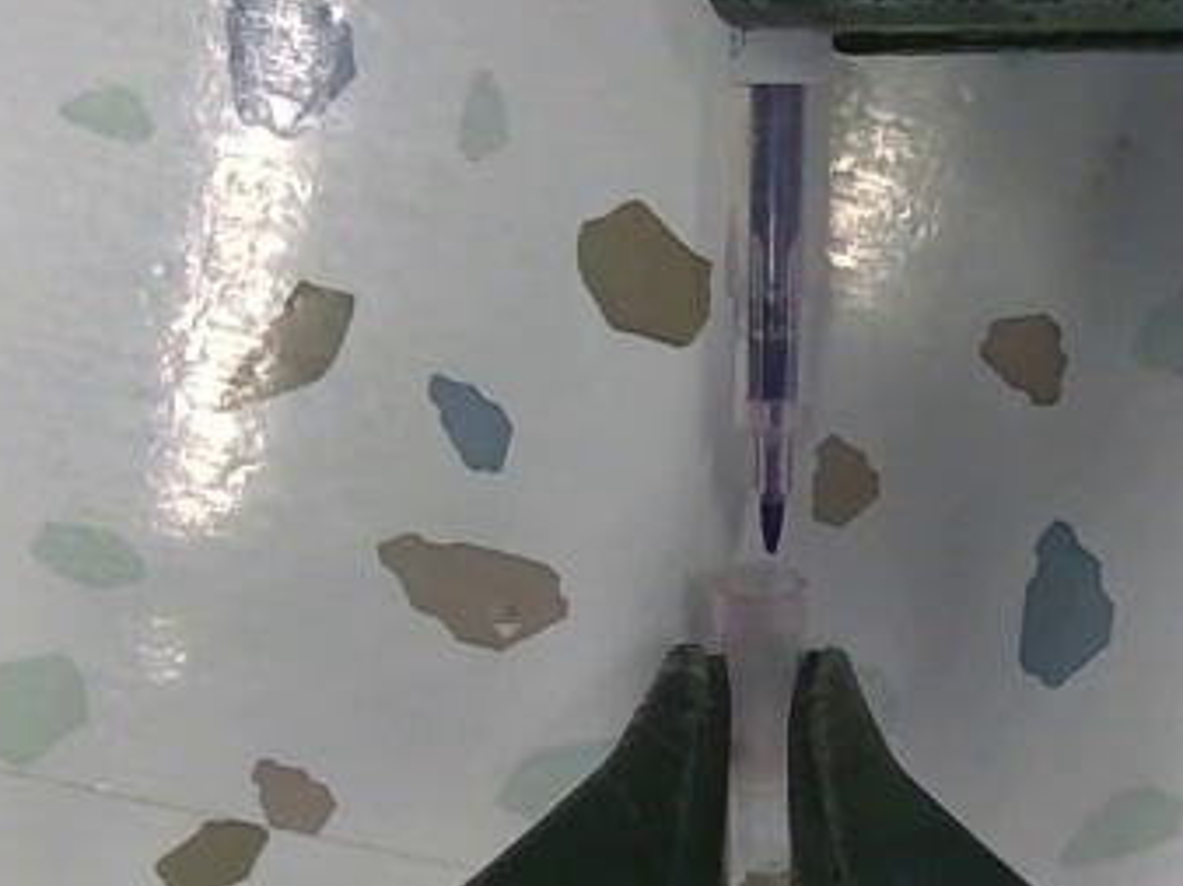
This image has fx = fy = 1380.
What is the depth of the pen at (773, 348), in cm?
14.8
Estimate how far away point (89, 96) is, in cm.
13.5
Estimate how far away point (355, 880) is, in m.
0.163
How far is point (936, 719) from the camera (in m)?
0.163
